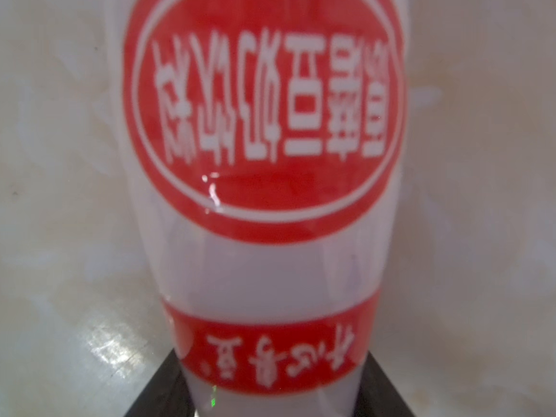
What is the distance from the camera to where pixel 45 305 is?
0.100 metres

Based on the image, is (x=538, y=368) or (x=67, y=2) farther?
(x=538, y=368)

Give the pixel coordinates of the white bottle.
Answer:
[264,101]

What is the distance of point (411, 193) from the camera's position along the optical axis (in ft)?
0.328

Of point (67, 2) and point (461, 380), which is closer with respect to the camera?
point (67, 2)

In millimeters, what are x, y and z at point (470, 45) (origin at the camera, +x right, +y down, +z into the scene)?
(58, -46, 94)

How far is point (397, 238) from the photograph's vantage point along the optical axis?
4.00 inches

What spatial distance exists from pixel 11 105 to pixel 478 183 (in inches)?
5.63

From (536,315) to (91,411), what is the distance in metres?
0.143

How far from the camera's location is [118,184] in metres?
0.095

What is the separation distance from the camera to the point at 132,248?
98mm

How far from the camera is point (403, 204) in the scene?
0.329ft

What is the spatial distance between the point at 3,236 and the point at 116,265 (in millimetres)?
35

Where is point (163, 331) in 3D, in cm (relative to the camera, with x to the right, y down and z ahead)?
(-3.6, 3.5, 10.2)

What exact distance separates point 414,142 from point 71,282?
0.369 feet

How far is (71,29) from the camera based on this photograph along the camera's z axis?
0.289 feet

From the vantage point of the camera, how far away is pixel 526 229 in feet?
0.339
